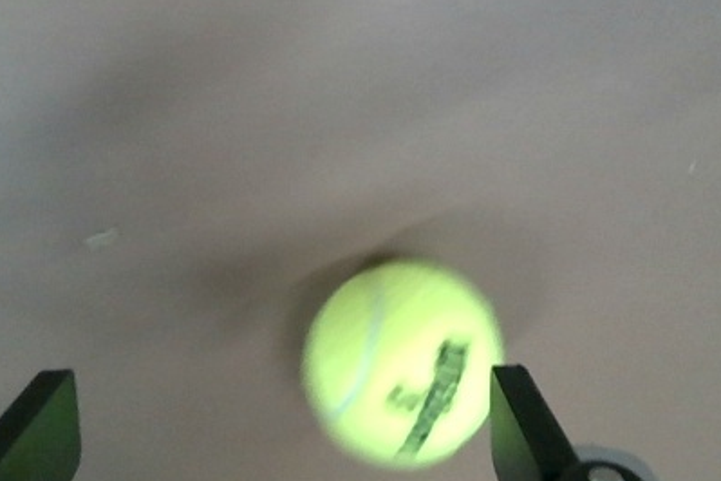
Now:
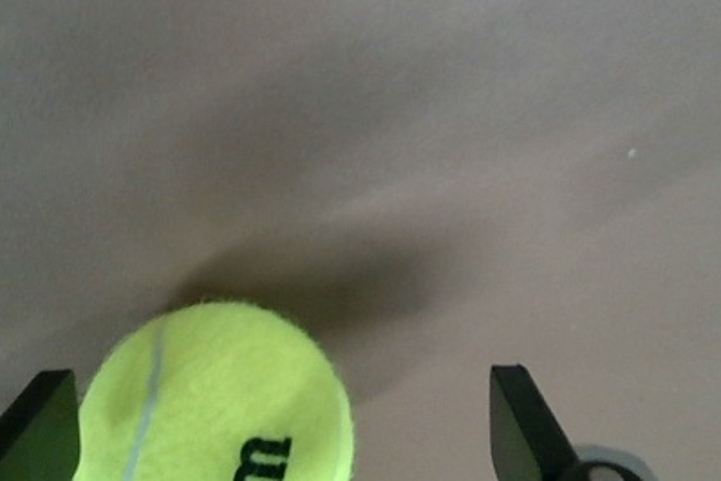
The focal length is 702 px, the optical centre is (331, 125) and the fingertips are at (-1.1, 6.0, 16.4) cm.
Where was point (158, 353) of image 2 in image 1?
[371, 292]
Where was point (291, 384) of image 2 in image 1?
[462, 311]
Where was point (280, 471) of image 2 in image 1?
[461, 364]
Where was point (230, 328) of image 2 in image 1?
[417, 277]
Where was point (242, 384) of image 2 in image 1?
[432, 309]
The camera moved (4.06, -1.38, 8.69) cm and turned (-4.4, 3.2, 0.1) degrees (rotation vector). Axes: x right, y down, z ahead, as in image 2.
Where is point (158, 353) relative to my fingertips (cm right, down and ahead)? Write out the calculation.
In image 1: (371, 292)
Lens distortion: small
Corrected for the turn = (371, 292) rotated by (4.4, -3.2, -0.1) degrees = (332, 236)
Parallax in x = 332 − 158 = 174 px
Pixels from centre = 332 − 331 = 1 px
Depth = (focal length × move right − pixels from centre × move ahead) ÷ parallax = (702 × 4.06 − 1 × 8.69) ÷ 174 = (2850.12 − 8.69) ÷ 174 = 2841.43 ÷ 174 = 16.3 cm
Right of the camera = (x − centre x) × depth ÷ focal length = (158 − 331) × 16.3 ÷ 702 = -4.0 cm
Down from the camera = (y − centre y) × depth ÷ focal length = (353 − 125) × 16.3 ÷ 702 = 5.3 cm
From the fingertips = (right, down, depth) − fingertips = (-4.0, 5.3, 16.3) − (-1.1, 6.0, 16.4) = (-2.9, -0.7, -0.1) cm
Is that point where the fingertips would close? maybe
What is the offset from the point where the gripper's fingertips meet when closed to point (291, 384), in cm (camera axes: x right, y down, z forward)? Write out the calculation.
In image 1: (462, 311)
Lens distortion: small
Corrected for the turn = (462, 311) rotated by (4.4, -3.2, -0.1) degrees = (420, 253)
Parallax in y = 253 − 384 = -131 px
Pixels from centre = 253 − 125 = 128 px
Depth = (focal length × move down − pixels from centre × move ahead) ÷ parallax = (702 × (-1.38) − 128 × 8.69) ÷ (-131) = (-968.76 − 1112.32) ÷ (-131) = -2081.08 ÷ (-131) = 15.9 cm
Right of the camera = (x − centre x) × depth ÷ focal length = (291 − 331) × 15.9 ÷ 702 = -0.9 cm
Down from the camera = (y − centre y) × depth ÷ focal length = (384 − 125) × 15.9 ÷ 702 = 5.9 cm
From the fingertips = (right, down, depth) − fingertips = (-0.9, 5.9, 15.9) − (-1.1, 6.0, 16.4) = (0.2, -0.1, -0.5) cm
Is that point where the fingertips would close? yes
